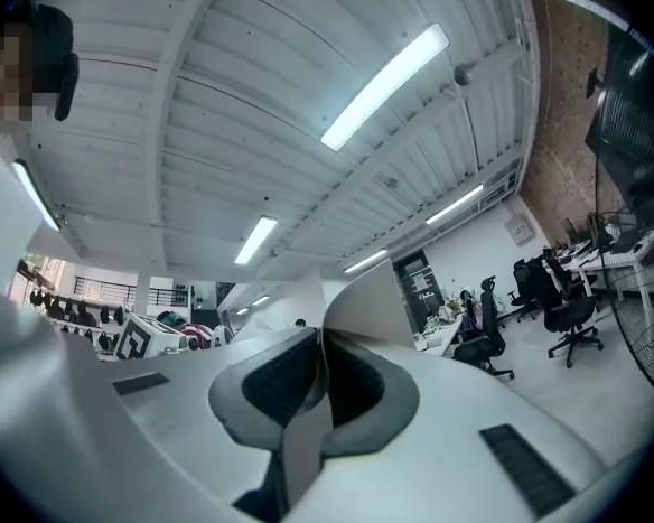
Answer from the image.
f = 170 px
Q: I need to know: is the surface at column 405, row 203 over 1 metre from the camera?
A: Yes
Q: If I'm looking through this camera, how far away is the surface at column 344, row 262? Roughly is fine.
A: 4.7 metres
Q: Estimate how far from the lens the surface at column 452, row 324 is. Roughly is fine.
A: 2.2 metres
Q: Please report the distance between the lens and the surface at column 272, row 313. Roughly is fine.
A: 4.8 metres
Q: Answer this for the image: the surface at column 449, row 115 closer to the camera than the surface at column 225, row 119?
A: No
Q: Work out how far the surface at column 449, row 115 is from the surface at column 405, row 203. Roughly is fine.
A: 1.6 metres
